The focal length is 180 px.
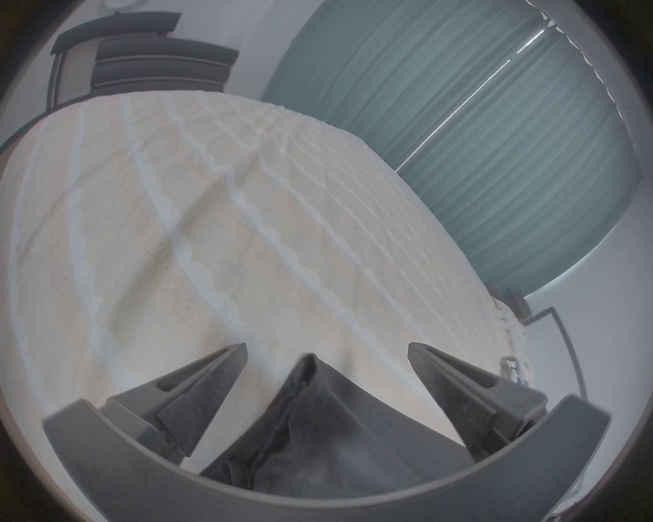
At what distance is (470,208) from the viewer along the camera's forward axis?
111.4cm

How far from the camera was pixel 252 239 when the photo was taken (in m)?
0.153

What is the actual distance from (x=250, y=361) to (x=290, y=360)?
0.096 ft

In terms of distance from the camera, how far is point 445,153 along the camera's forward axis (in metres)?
1.033

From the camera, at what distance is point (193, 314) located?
0.095 m

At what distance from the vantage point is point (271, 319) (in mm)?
126

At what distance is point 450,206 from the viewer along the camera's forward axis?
118.8cm

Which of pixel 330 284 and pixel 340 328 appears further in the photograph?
pixel 330 284

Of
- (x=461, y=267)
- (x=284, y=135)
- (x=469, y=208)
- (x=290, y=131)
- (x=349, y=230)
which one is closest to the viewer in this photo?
(x=349, y=230)

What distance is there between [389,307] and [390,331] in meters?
0.033

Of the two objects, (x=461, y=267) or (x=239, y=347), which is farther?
(x=461, y=267)

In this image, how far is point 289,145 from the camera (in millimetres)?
312

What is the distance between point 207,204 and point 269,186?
8.8 cm

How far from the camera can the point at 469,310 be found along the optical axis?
44.6 cm

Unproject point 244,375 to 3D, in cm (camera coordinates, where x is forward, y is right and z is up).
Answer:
(9.5, -5.2, -7.3)

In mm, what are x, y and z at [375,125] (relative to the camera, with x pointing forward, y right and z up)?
(1182, 404, 1104)

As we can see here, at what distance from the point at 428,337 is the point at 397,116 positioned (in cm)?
155.4

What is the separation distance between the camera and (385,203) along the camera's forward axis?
444 mm

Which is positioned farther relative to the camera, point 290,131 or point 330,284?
point 290,131

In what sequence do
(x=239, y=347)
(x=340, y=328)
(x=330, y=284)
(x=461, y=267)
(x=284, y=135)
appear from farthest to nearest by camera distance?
(x=461, y=267) → (x=284, y=135) → (x=330, y=284) → (x=340, y=328) → (x=239, y=347)

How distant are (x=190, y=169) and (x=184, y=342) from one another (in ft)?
0.565

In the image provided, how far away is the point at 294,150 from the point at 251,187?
0.183m

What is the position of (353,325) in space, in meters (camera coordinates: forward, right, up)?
(0.167, 0.027, -0.064)
